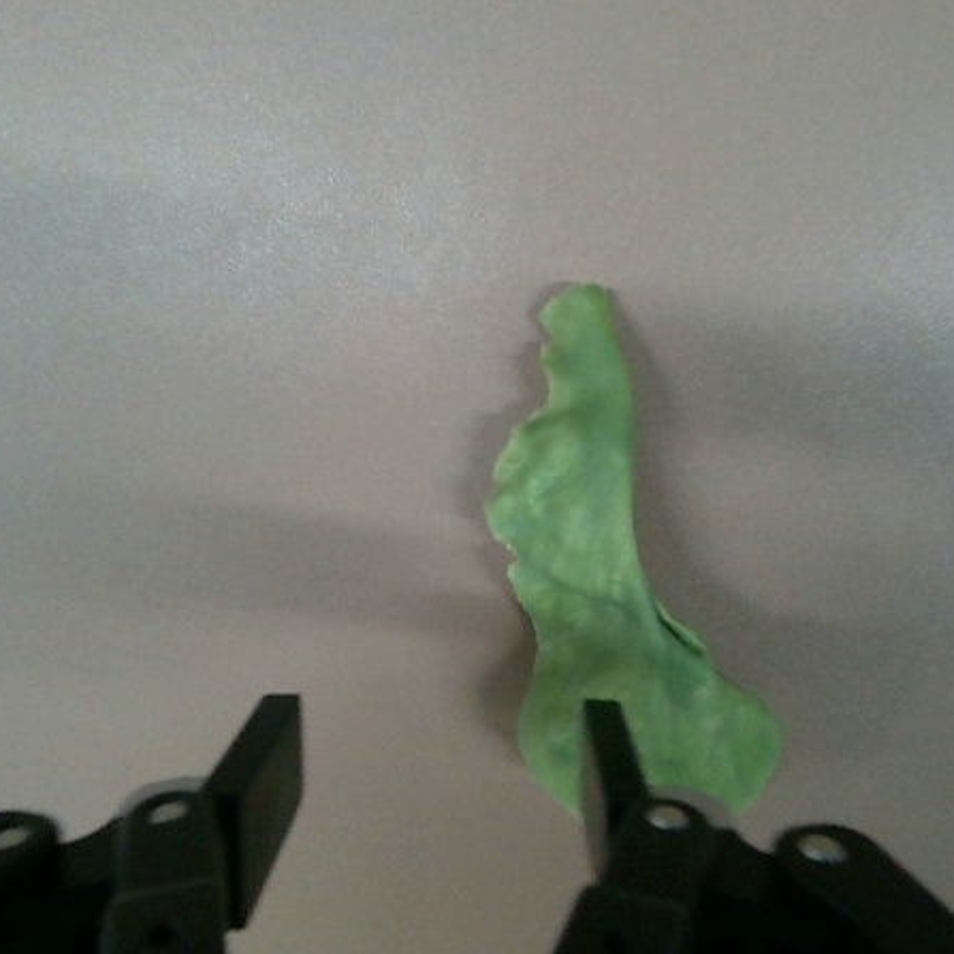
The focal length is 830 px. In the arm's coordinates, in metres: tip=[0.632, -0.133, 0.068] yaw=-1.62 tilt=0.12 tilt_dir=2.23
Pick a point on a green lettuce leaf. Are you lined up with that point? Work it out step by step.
Green lettuce leaf: pixel (609, 643)
Where the gripper would land: (477, 629)
Error right in the picture ≈ 0.035 m
Error up in the picture ≈ 0.010 m
Picture right, in the arm's axes = (cos(yaw), sin(yaw)) = (cos(-1.62), sin(-1.62)) = (-0.049, -0.999)
Picture up, in the arm's axes = (-sin(yaw), cos(yaw)) = (0.999, -0.049)
Move = error right × picture right + error up × picture up = 0.035 × (-0.049, -0.999) + 0.010 × (0.999, -0.049) = (0.008, -0.035) m
Goal = tip + move = (0.632, -0.133) + (0.008, -0.035) = (0.640, -0.168) m
Distance to move = √(0.008² + (-0.035)²) = 0.036 m
Lined up (within 0.02 m)? 0.036 ≥ 0.02, so no
